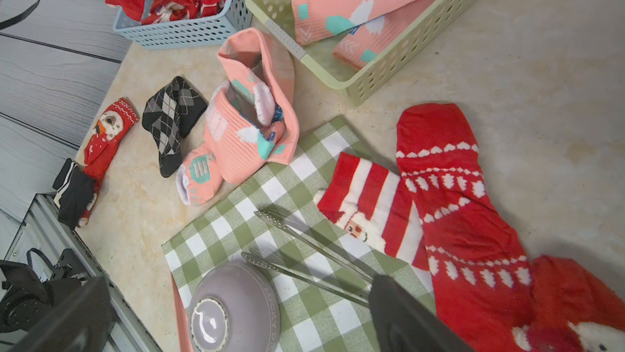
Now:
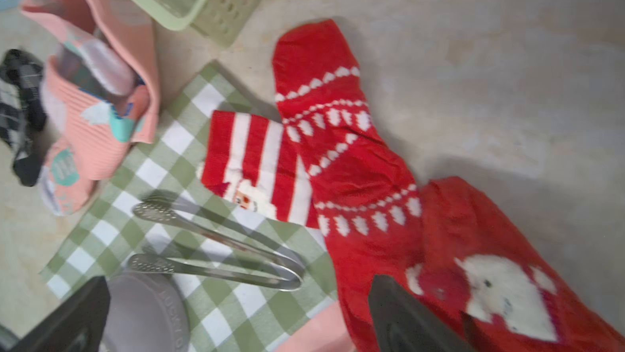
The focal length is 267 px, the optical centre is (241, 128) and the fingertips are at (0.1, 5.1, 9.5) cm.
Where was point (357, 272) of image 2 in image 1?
[461, 316]
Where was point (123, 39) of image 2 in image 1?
[281, 87]
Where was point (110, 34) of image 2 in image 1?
[274, 81]
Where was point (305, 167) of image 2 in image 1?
[419, 214]
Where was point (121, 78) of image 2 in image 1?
[268, 113]
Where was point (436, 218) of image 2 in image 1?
[548, 285]
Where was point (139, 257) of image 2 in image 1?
[247, 255]
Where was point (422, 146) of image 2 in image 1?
[534, 226]
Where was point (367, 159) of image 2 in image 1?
[478, 222]
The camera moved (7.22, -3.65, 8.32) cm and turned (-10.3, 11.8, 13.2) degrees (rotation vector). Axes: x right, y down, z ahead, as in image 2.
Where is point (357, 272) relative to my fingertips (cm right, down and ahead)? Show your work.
Match in image 1: (461, 316)
Lens distortion: small
Corrected for the turn = (461, 316) rotated by (10.3, -11.8, -13.2) degrees = (392, 196)
Parallax in y = 196 - 272 = -76 px
Pixels from centre = 196 - 128 = 68 px
Depth = (focal length · move down - pixels from centre · move ahead) / parallax = (267 · (-3.65) - 68 · 8.32) / (-76) = (-974.55 - 565.76) / (-76) = -1540.31 / (-76) = 20.3 cm
Right of the camera ≈ 8.8 cm
Down from the camera ≈ 10.1 cm
From the fingertips = (right, down, depth) - fingertips = (8.8, 10.1, 20.3) - (0.1, 5.1, 9.5) = (8.7, 5.0, 10.8) cm
Between the fingers? no
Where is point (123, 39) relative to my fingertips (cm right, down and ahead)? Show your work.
Match in image 1: (281, 87)
Lens distortion: small
Corrected for the turn = (281, 87) rotated by (10.3, -11.8, -13.2) degrees = (210, 34)
Parallax in x = 210 - 123 = 87 px
Pixels from centre = 210 - 241 = -31 px
Depth = (focal length · move right - pixels from centre · move ahead) / parallax = (267 · 7.22 - (-31) · 8.32) / 87 = (1927.74 - (-257.92)) / 87 = 2185.66 / 87 = 25.1 cm
Right of the camera ≈ -11.1 cm
Down from the camera ≈ -7.8 cm
From the fingertips = (right, down, depth) - fingertips = (-11.1, -7.8, 25.1) - (0.1, 5.1, 9.5) = (-11.2, -12.9, 15.6) cm
Between the fingers? no
